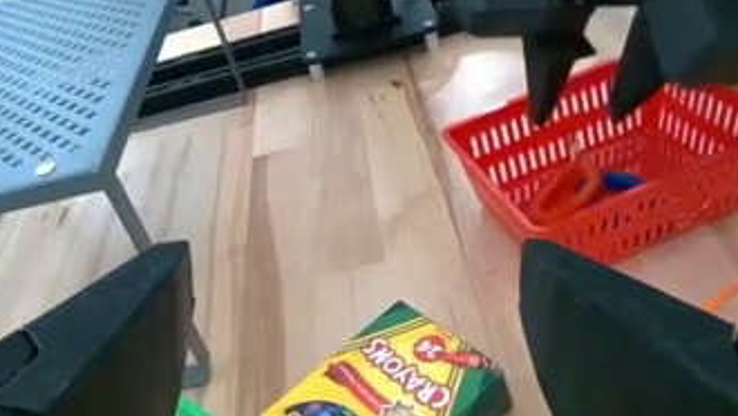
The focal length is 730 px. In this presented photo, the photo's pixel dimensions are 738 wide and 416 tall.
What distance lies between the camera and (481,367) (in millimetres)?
350

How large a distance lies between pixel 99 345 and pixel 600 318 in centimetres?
5.5

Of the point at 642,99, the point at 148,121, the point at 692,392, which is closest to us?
the point at 692,392

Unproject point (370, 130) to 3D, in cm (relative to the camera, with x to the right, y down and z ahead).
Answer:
(0.0, -6.2, 57.3)

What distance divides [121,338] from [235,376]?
35.2 centimetres

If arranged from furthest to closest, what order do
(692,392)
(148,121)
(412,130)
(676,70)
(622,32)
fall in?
(148,121) → (622,32) → (412,130) → (676,70) → (692,392)

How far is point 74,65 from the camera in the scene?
1.388 feet

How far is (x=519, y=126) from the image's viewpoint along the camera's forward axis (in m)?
0.468

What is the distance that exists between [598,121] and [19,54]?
15.36 inches

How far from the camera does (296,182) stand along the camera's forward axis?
544mm

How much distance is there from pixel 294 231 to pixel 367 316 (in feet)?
0.331

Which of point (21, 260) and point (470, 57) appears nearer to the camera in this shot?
point (21, 260)

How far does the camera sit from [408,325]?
0.379 m

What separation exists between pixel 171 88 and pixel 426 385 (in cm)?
43.6

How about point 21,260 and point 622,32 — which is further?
point 622,32

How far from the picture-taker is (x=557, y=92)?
376 millimetres

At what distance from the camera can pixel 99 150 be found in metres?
0.332

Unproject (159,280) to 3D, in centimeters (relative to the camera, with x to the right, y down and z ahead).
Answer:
(-2.6, 0.9, 8.9)

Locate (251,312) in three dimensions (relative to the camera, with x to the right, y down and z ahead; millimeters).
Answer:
(-74, 64, 450)

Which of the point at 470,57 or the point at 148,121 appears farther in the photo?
the point at 148,121

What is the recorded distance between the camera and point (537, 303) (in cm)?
10.4

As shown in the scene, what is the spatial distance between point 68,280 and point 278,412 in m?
0.242

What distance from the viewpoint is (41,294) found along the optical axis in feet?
1.675
